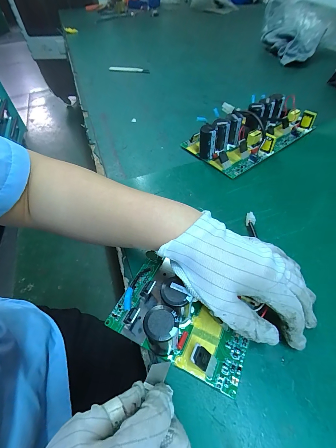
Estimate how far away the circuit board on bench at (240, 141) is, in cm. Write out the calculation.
Opposite edges: (195, 157), (294, 97)
Actual span ≈ 21.6 cm
Span in the image = sqrt((294 - 195)^2 + (157 - 97)^2) = 116 px
Focal length ≈ 230 px
Distance from the camera = focal length * actual span / span in the image = 230 * 21.6 / 116 = 42.8 cm
